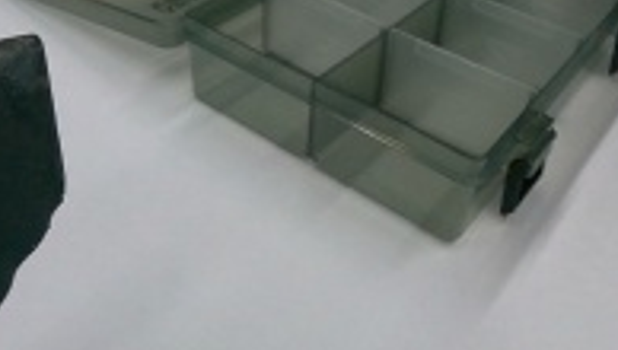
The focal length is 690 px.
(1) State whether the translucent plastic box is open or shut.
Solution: The plastic box is open.
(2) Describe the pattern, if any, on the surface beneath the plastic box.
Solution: Plain white, no visible pattern
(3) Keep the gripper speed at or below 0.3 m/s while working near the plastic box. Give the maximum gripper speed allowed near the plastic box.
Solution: 0.3 m/s
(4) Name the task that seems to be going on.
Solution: Possibly handling a compartment box
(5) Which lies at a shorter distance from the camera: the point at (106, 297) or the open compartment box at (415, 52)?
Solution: point at (106, 297)
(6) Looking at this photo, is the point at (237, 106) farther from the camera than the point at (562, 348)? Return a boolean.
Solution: True
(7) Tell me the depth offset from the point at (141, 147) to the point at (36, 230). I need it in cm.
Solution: -18.0
